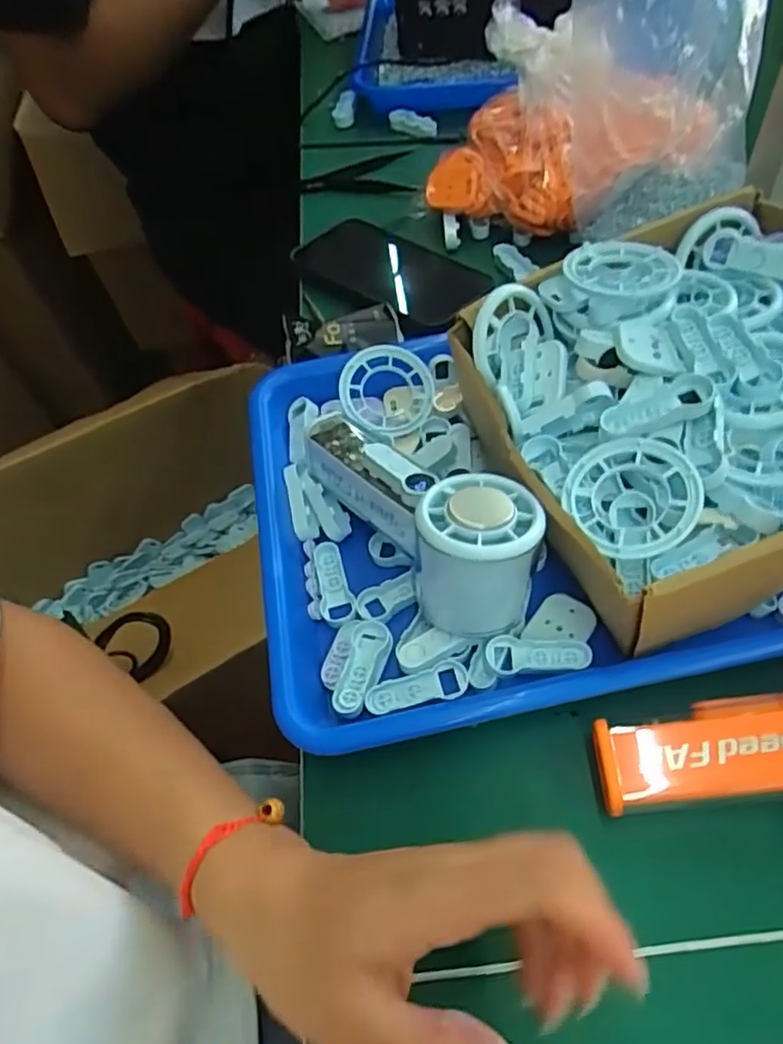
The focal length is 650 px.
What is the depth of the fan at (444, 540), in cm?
32.3
